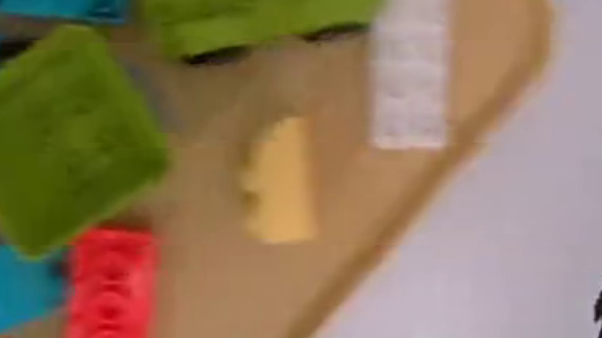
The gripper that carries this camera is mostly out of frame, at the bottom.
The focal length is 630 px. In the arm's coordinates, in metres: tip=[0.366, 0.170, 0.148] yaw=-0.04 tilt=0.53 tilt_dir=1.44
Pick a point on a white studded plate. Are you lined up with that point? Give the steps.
White studded plate: pixel (410, 37)
Going straight down, the gripper lands at: (275, 212)
Offset right in the picture ≈ 0.057 m
Offset up in the picture ≈ 0.071 m
Picture right, in the arm's axes = (cos(yaw), sin(yaw)) = (cos(-0.04), sin(-0.04)) = (0.999, -0.040)
Picture up, in the arm's axes = (-sin(yaw), cos(yaw)) = (0.040, 0.999)
Move = offset right × picture right + offset up × picture up = 0.057 × (0.999, -0.040) + 0.071 × (0.040, 0.999) = (0.060, 0.069) m
Target = tip + move = (0.366, 0.170) + (0.060, 0.069) = (0.426, 0.239) m
Length of the move = √(0.060² + 0.069²) = 0.091 m
Lined up (within 0.02 m)? 0.091 ≥ 0.02, so no
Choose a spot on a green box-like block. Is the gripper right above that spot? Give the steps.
Green box-like block: pixel (56, 140)
Going straight down, the gripper lands at: (275, 212)
Offset right in the picture ≈ -0.084 m
Offset up in the picture ≈ 0.028 m
Picture right, in the arm's axes = (cos(yaw), sin(yaw)) = (cos(-0.04), sin(-0.04)) = (0.999, -0.040)
Picture up, in the arm's axes = (-sin(yaw), cos(yaw)) = (0.040, 0.999)
Move = offset right × picture right + offset up × picture up = -0.084 × (0.999, -0.040) + 0.028 × (0.040, 0.999) = (-0.083, 0.031) m
Target = tip + move = (0.366, 0.170) + (-0.083, 0.031) = (0.283, 0.201) m
Length of the move = √((-0.083)² + 0.031²) = 0.089 m
Lined up (within 0.02 m)? 0.089 ≥ 0.02, so no
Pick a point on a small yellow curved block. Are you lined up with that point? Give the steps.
Small yellow curved block: pixel (282, 183)
Going straight down, the gripper lands at: (275, 212)
Offset right in the picture ≈ 0.003 m
Offset up in the picture ≈ 0.011 m
Picture right, in the arm's axes = (cos(yaw), sin(yaw)) = (cos(-0.04), sin(-0.04)) = (0.999, -0.040)
Picture up, in the arm's axes = (-sin(yaw), cos(yaw)) = (0.040, 0.999)
Move = offset right × picture right + offset up × picture up = 0.003 × (0.999, -0.040) + 0.011 × (0.040, 0.999) = (0.003, 0.011) m
Target = tip + move = (0.366, 0.170) + (0.003, 0.011) = (0.369, 0.181) m
Length of the move = √(0.003² + 0.011²) = 0.011 m
Lined up (within 0.02 m)? 0.011 < 0.02, so yes
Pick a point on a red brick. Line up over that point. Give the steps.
Red brick: pixel (109, 305)
Going straight down, the gripper lands at: (275, 212)
Offset right in the picture ≈ -0.067 m
Offset up in the picture ≈ -0.040 m
Picture right, in the arm's axes = (cos(yaw), sin(yaw)) = (cos(-0.04), sin(-0.04)) = (0.999, -0.040)
Picture up, in the arm's axes = (-sin(yaw), cos(yaw)) = (0.040, 0.999)
Move = offset right × picture right + offset up × picture up = -0.067 × (0.999, -0.040) + (-0.040) × (0.040, 0.999) = (-0.069, -0.037) m
Target = tip + move = (0.366, 0.170) + (-0.069, -0.037) = (0.297, 0.133) m
Length of the move = √((-0.069)² + (-0.037)²) = 0.078 m
Lined up before moving (within 0.02 m)? 0.078 ≥ 0.02, so no
